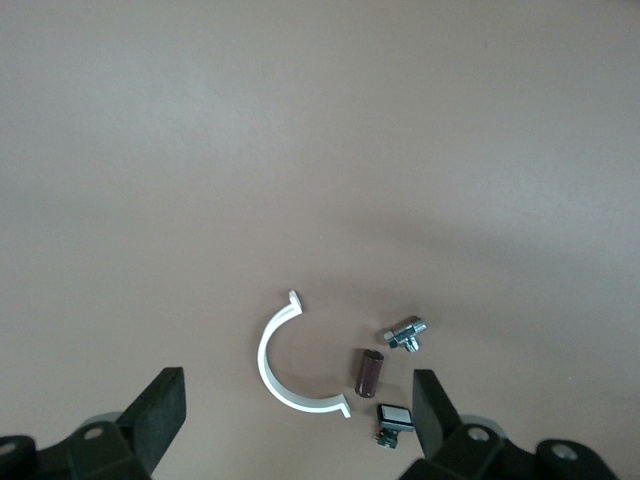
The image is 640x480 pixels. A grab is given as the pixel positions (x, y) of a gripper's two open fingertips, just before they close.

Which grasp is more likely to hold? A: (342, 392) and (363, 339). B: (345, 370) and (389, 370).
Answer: B

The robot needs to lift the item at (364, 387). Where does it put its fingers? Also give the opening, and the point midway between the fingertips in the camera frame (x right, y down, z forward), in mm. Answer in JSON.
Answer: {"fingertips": [[351, 368], [383, 373]], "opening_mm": 48, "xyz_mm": [64, 183, 558]}

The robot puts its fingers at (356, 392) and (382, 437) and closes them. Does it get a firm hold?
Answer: No

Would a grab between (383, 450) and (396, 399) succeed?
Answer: Yes

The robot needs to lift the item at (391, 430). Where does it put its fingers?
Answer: [[360, 417], [418, 427]]

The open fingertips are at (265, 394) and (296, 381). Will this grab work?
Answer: Yes

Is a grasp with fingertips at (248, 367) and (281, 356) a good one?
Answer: Yes

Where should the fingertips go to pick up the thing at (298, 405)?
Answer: [[259, 377], [278, 370]]

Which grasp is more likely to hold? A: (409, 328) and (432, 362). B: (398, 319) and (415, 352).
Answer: B

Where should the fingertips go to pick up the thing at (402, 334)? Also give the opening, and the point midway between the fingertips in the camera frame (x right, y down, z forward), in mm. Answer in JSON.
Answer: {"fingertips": [[383, 345], [428, 322]], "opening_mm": 72, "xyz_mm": [118, 128, 549]}

